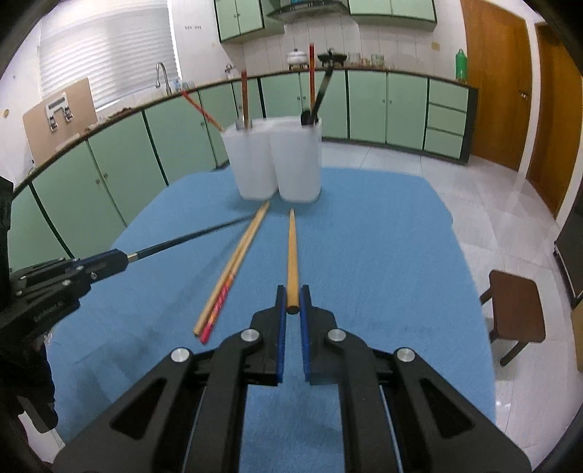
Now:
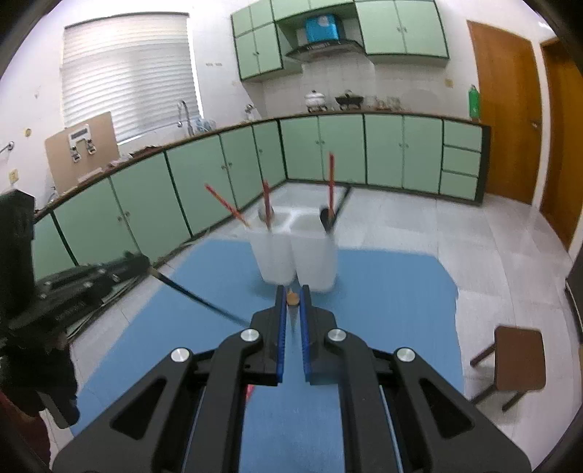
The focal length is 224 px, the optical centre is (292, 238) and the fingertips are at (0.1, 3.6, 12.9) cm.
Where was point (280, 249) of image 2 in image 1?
[259, 154]
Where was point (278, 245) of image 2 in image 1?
[257, 149]
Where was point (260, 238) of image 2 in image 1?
[237, 141]
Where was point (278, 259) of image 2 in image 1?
[258, 168]
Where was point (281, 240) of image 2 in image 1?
[260, 141]
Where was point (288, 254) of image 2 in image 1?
[267, 161]
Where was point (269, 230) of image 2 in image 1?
[246, 132]
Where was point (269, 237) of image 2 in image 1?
[246, 138]
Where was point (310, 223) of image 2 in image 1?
[291, 124]
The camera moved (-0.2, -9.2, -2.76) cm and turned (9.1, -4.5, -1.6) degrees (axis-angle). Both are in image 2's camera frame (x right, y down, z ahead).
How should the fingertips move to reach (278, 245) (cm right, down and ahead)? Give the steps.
Same point in image 1: (257, 149)
Lens distortion: too large to triangulate
Depth ≈ 35.5 cm
Right of the camera = (x - centre x) * depth / focal length = (278 - 292) * 35.5 / 224 = -2.2 cm
Down from the camera = (y - centre y) * depth / focal length = (245 - 238) * 35.5 / 224 = 1.1 cm
From the fingertips = (right, down, depth) - fingertips = (-2.2, 1.1, 35.5) - (0.1, 3.6, 12.9) = (-2.3, -2.5, 22.6) cm
Between the fingers? no
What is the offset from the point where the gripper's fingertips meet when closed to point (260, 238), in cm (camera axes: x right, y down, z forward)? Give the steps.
Same point in image 1: (237, 141)
Lens distortion: too large to triangulate
Depth ≈ 35.3 cm
Right of the camera = (x - centre x) * depth / focal length = (260 - 292) * 35.3 / 224 = -5.0 cm
Down from the camera = (y - centre y) * depth / focal length = (238 - 238) * 35.3 / 224 = 0.0 cm
From the fingertips = (right, down, depth) - fingertips = (-5.0, 0.0, 35.3) - (0.1, 3.6, 12.9) = (-5.1, -3.6, 22.4) cm
Between the fingers? no
